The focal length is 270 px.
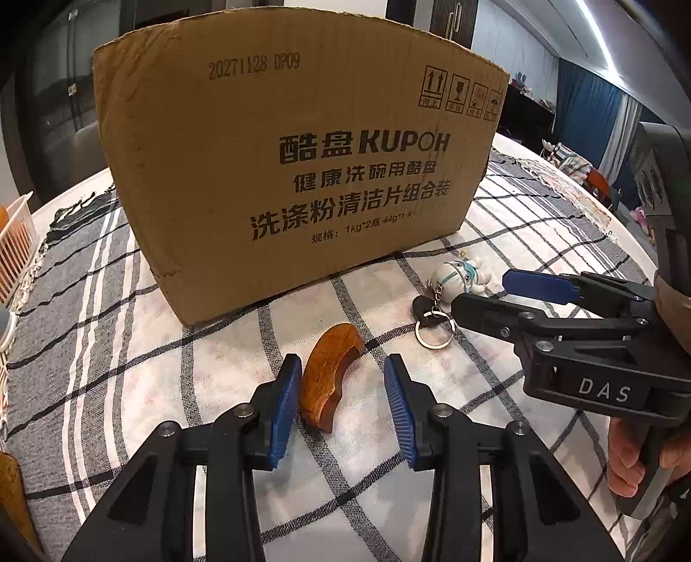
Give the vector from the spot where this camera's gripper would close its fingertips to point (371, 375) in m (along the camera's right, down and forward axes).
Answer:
(0.015, 0.008, 0.004)

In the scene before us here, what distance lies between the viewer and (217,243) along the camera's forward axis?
4.27 inches

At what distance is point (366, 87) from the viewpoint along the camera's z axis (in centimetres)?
8.6

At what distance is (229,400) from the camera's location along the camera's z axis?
0.12 meters

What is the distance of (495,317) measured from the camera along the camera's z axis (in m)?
0.11

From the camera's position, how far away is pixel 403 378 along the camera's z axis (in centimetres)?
10.1

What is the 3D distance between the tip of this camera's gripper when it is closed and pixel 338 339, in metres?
0.01

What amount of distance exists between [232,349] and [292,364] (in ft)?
0.15

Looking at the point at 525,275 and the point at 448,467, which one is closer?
the point at 448,467

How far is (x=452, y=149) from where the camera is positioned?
13.8cm

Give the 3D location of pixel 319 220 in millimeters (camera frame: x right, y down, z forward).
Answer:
(-12, -37, 131)

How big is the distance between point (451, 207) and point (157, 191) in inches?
7.45

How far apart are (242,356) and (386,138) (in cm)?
13.5

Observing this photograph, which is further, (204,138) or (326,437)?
(326,437)

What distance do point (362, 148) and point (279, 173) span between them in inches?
1.62

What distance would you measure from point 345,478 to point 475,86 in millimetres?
219

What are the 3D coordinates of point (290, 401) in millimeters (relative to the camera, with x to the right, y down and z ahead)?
(-20, 41, 95)

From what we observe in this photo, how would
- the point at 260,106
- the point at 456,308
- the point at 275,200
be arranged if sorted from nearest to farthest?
1. the point at 260,106
2. the point at 275,200
3. the point at 456,308

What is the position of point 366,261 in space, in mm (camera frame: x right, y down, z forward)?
(16, -22, 180)

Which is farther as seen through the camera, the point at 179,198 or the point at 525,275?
the point at 525,275

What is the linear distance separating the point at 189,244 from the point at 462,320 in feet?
0.45

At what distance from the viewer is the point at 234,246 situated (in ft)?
0.38

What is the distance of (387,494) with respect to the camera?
95mm

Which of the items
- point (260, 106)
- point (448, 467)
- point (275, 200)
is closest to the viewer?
point (448, 467)

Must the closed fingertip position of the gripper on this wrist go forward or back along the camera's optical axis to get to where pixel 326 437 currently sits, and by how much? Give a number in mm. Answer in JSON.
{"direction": "back", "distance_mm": 19}

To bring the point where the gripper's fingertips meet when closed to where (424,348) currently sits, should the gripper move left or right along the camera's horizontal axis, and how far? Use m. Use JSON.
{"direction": "right", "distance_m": 0.048}

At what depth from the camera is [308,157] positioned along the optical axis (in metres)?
0.10
